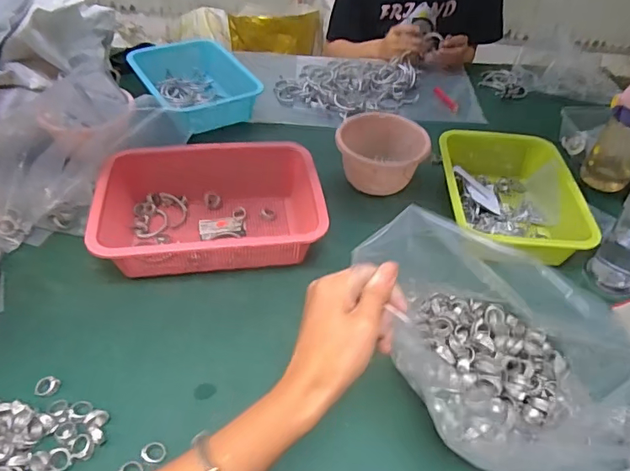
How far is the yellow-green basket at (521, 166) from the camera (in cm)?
76.1
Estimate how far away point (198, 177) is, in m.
0.66
